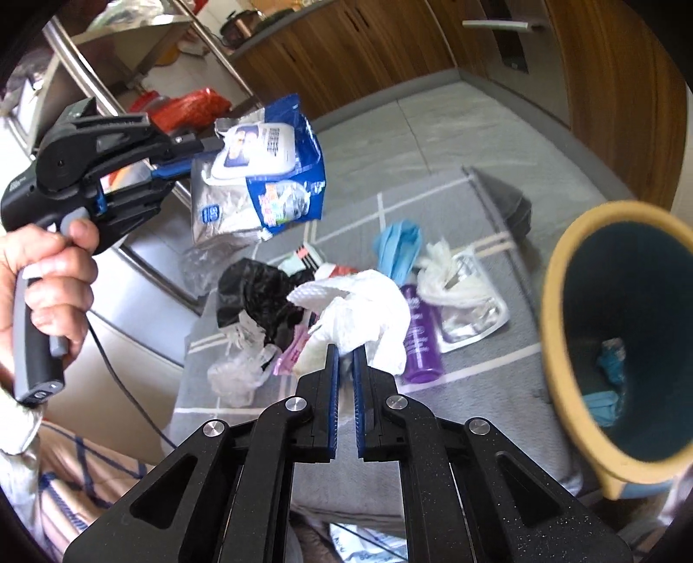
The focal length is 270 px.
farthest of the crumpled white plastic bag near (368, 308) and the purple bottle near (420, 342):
the purple bottle
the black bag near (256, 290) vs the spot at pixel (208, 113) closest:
the black bag near (256, 290)
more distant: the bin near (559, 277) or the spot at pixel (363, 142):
the spot at pixel (363, 142)
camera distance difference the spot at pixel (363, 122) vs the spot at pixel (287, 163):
1.096 m
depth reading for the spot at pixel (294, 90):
1.259 m
